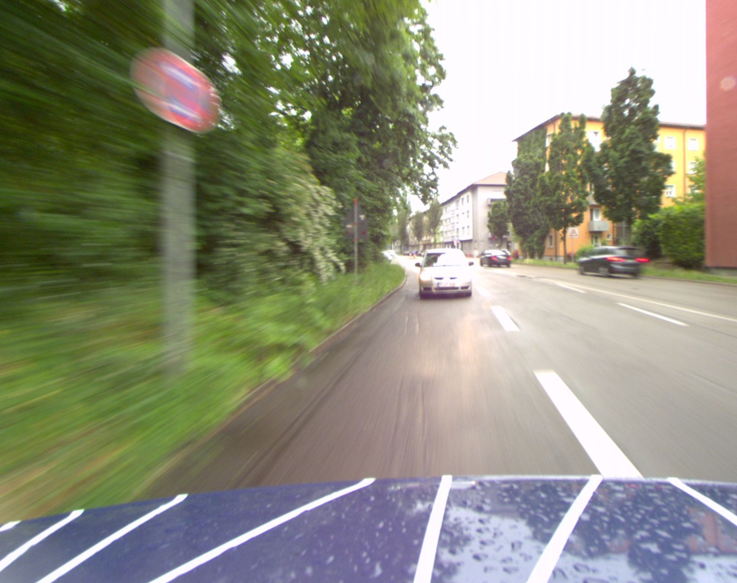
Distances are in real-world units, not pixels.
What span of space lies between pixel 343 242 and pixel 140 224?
11.3 metres

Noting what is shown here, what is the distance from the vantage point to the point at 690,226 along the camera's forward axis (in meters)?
20.4

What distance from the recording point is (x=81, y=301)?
6.13 metres

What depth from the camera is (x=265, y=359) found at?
6108 mm

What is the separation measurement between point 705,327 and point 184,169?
9.73 m

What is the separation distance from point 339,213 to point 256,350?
1095 cm

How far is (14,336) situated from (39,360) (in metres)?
0.65

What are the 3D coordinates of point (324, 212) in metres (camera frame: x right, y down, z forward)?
(-1.11, -2.25, 12.70)

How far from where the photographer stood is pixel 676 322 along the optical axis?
8.25 metres

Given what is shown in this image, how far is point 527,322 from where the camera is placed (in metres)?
9.11

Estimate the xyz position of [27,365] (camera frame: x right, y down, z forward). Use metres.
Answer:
(-2.53, 0.54, 4.00)

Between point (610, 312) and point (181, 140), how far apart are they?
942cm

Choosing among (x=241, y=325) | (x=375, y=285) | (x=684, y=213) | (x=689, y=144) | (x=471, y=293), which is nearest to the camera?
(x=241, y=325)

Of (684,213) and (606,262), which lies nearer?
(606,262)

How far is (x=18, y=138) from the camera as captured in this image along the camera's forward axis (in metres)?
4.13

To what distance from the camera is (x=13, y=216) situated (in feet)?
12.9

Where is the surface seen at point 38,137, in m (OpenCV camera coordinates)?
(-2.56, -1.24, 3.98)

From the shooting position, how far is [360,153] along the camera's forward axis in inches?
662

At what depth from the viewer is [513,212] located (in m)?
42.1

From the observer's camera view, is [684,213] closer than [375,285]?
No

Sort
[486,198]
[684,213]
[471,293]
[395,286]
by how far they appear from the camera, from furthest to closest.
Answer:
[486,198]
[684,213]
[395,286]
[471,293]

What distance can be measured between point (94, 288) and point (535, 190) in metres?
41.7

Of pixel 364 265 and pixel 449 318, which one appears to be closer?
pixel 449 318
